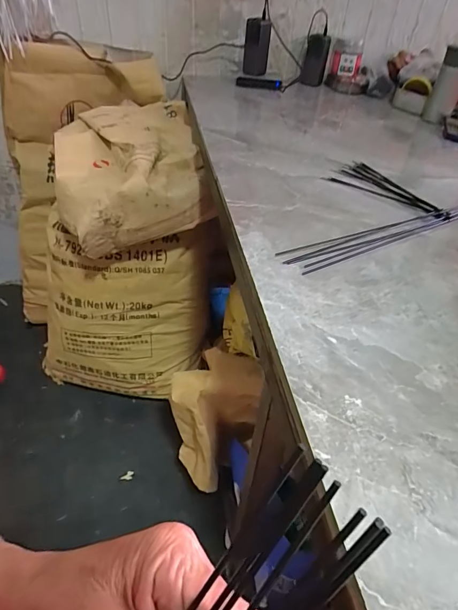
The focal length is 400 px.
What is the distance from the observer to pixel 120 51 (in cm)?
120.1

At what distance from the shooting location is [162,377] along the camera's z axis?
1.213 metres

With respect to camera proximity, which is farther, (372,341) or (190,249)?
(190,249)

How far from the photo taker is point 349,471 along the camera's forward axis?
0.313m

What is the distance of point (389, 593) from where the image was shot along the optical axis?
10.01 inches

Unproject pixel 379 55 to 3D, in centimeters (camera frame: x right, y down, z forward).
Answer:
(47.8, -79.6, 128.6)

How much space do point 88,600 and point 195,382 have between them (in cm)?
69.7

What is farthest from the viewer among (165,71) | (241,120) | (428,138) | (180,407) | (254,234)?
(165,71)

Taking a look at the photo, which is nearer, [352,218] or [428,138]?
[352,218]

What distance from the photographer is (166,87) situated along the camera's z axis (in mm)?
1252

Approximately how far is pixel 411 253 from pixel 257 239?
21.9 cm

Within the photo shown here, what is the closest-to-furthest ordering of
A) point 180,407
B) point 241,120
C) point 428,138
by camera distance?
point 180,407 < point 241,120 < point 428,138

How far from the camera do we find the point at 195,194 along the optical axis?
0.920m

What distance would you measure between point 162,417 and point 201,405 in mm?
454

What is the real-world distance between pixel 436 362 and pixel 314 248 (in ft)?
0.696

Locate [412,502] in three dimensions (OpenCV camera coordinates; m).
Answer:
(0.137, 0.147, 0.300)

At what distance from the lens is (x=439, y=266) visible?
1.810 feet

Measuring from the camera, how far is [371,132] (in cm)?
119.1

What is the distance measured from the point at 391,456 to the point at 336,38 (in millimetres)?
1252

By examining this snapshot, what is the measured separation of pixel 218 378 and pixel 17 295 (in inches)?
47.08

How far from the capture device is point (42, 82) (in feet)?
4.064

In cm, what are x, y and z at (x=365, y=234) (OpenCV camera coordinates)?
(19.7, -10.2, 58.2)
